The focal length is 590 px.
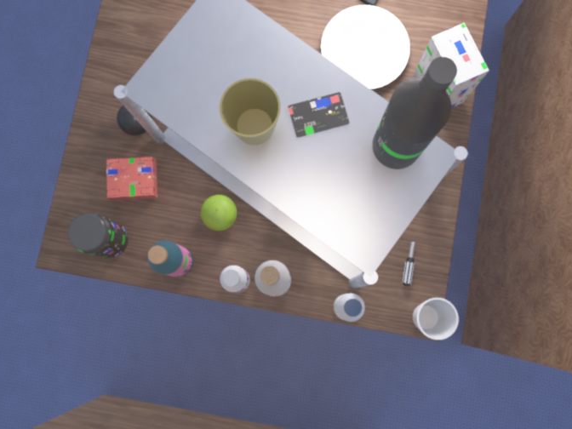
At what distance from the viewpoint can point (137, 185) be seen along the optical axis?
1.160 metres

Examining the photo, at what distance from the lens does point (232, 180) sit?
1181mm

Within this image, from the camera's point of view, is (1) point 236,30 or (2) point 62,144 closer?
(1) point 236,30

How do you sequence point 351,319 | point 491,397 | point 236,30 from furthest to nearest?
1. point 491,397
2. point 351,319
3. point 236,30

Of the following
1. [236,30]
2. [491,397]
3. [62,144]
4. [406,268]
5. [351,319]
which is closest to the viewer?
[236,30]

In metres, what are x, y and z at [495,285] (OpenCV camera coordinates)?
(0.559, 0.190, 1.569)

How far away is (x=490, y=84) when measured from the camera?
1.916m

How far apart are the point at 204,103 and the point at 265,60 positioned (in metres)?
0.119

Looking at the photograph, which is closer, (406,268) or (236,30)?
(236,30)

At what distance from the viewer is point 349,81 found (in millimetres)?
931

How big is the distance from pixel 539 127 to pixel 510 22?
599mm

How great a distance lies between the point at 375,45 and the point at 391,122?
528mm

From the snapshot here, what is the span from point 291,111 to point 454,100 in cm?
39.2

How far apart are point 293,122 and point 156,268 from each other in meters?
0.349

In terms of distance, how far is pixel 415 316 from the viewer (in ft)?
3.505

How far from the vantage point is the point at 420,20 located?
1228mm

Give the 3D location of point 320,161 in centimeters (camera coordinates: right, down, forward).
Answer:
(5.3, -8.2, 91.3)

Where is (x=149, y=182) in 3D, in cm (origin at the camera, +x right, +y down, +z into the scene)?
(-26.5, -6.2, 116.0)

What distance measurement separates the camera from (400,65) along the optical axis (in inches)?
47.02

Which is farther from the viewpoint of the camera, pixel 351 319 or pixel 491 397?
pixel 491 397

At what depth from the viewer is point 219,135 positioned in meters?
0.923

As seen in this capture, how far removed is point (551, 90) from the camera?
1.415 metres

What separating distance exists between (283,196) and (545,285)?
2.210ft
